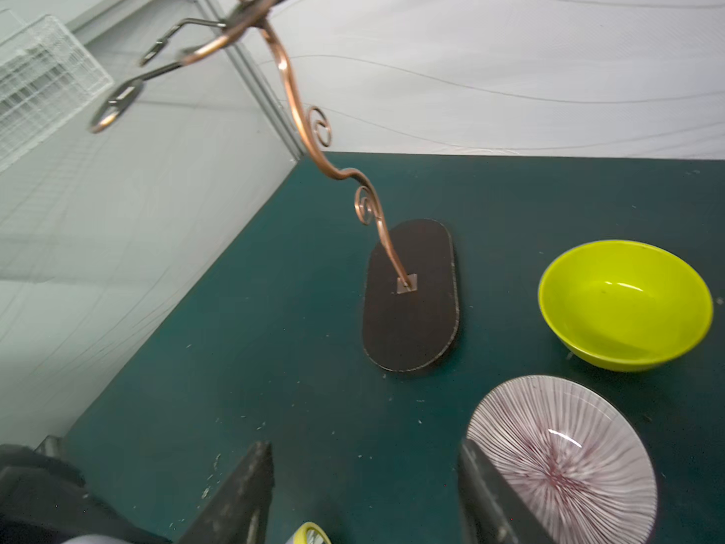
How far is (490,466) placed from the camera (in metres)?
0.082

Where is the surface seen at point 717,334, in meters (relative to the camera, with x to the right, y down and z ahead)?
(0.299, 0.049, 0.285)

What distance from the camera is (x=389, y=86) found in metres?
0.565

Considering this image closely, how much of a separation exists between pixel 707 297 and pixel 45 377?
2.881ft

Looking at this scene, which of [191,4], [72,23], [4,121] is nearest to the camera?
[4,121]

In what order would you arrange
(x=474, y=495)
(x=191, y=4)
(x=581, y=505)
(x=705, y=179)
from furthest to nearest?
(x=191, y=4) > (x=705, y=179) > (x=581, y=505) > (x=474, y=495)

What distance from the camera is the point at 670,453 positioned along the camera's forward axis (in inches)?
9.99

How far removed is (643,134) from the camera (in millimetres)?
415

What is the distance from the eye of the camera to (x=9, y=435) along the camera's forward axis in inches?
21.43

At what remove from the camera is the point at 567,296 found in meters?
0.331

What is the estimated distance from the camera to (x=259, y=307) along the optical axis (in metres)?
0.552

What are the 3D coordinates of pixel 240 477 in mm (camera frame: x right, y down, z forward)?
(-28, 44, 77)

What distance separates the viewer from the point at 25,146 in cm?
47.0

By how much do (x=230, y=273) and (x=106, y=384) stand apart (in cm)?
30.4

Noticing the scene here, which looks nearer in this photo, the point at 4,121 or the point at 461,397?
the point at 461,397

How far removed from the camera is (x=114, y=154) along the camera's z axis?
0.576 meters

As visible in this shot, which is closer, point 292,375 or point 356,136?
point 292,375

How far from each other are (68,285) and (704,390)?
0.828 metres

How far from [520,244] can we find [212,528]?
16.91 inches

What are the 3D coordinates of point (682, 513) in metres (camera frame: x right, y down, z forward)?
(0.220, 0.156, 0.234)

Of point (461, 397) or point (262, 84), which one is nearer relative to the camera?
point (461, 397)

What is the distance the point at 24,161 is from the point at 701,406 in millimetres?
847

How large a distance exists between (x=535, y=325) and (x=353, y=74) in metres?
0.486
